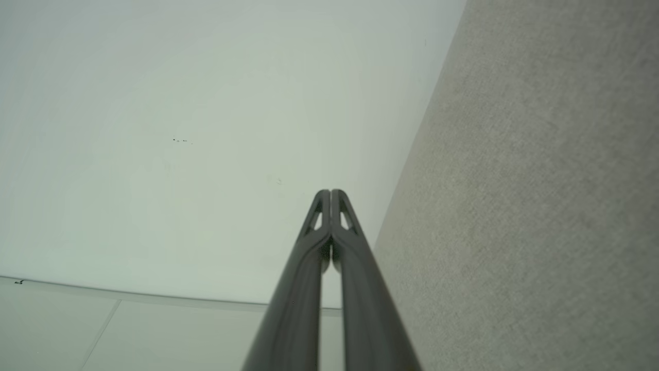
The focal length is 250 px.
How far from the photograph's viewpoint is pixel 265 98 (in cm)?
56.1

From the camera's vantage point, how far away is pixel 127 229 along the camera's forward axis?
0.73m

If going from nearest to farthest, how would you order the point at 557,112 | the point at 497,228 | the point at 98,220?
the point at 557,112, the point at 497,228, the point at 98,220

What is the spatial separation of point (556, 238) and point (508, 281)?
4.7cm

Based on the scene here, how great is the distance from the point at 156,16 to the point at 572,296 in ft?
2.31

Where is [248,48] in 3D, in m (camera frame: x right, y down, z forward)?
(-0.162, -0.272, 0.507)

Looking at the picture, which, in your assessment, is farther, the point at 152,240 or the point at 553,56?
the point at 152,240

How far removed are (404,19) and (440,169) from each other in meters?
0.35

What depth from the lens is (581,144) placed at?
0.444ft

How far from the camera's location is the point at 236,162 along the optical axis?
648mm

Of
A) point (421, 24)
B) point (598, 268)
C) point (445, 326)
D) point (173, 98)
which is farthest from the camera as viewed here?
point (173, 98)

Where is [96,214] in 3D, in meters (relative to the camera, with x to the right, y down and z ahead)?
(-0.684, 0.093, 0.718)

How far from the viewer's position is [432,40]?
489 mm

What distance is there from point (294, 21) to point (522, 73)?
0.43 meters

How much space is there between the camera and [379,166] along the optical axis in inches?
25.68

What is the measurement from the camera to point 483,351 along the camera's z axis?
7.36 inches

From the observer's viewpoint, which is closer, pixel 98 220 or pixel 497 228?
pixel 497 228

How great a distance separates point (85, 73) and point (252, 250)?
0.59m

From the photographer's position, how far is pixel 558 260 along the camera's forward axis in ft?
0.46

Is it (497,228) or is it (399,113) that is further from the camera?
(399,113)

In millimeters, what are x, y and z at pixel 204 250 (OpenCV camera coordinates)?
(-374, 204, 755)

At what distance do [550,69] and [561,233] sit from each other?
0.345 ft

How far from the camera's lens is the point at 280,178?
26.50 inches
